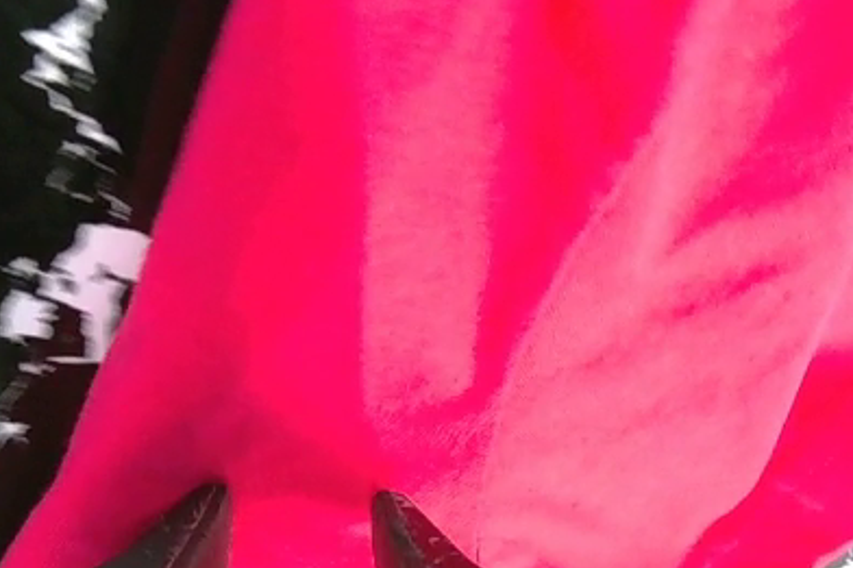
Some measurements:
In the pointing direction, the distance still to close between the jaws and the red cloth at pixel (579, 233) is 3 cm.
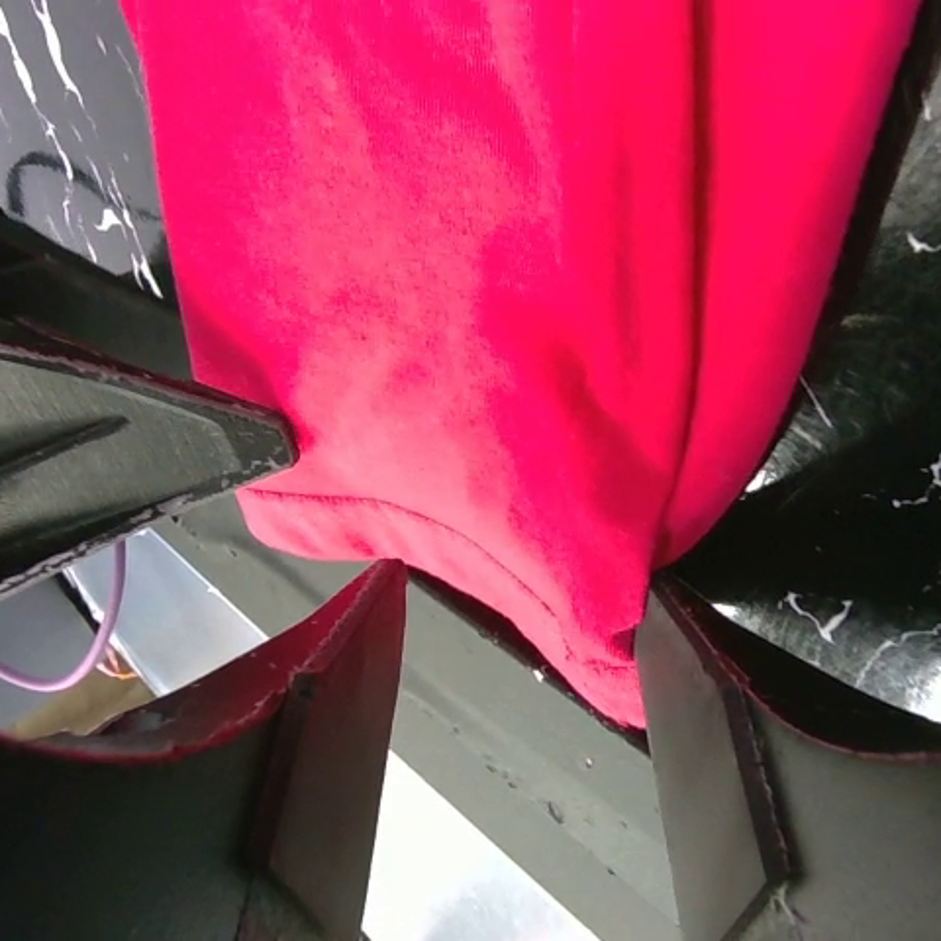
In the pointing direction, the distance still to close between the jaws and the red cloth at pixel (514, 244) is 2 cm.
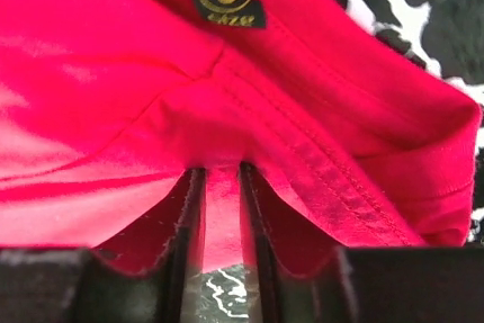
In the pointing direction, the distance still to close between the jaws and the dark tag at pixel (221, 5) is 1 cm.
